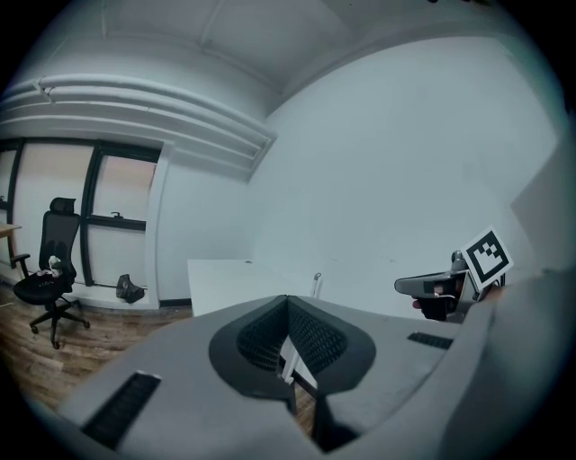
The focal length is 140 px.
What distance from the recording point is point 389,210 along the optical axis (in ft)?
1.644

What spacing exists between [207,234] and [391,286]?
5.496 feet

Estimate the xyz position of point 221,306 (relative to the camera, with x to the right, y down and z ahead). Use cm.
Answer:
(-28.5, 33.6, 50.8)

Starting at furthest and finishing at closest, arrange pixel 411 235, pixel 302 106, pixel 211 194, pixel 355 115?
pixel 211 194
pixel 302 106
pixel 355 115
pixel 411 235

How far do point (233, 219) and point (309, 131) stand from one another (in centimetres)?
126.7

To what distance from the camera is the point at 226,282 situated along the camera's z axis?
738 mm

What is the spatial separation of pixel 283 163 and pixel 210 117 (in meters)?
0.854

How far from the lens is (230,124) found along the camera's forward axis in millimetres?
1094

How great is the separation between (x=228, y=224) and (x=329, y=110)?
5.051 feet

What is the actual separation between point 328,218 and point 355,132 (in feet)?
1.758

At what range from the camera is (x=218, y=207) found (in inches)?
58.17

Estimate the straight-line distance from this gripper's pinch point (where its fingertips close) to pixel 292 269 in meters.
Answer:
0.825

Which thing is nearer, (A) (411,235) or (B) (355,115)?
(A) (411,235)

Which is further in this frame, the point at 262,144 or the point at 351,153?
the point at 262,144

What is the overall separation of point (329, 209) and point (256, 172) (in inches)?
45.77

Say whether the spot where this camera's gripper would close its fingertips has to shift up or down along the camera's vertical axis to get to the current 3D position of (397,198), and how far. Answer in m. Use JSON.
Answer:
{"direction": "up", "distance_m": 0.187}

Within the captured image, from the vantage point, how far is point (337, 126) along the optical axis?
73.6cm

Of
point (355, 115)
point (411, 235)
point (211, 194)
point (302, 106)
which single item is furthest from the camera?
point (211, 194)

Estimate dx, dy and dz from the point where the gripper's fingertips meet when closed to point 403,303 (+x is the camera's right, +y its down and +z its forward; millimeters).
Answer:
(454, 242, 296)

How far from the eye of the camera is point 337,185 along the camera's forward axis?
0.713 m

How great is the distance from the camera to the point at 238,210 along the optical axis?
5.409ft

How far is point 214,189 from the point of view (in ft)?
4.670

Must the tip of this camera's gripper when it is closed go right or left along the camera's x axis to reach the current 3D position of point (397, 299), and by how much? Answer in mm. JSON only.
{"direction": "right", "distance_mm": 437}

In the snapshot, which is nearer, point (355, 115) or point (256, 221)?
point (355, 115)

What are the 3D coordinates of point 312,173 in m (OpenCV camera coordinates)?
(0.166, -0.372, 0.859)

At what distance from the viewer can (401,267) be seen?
439 mm

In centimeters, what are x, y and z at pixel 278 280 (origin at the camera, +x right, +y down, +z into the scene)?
(-6.4, 35.3, 89.8)
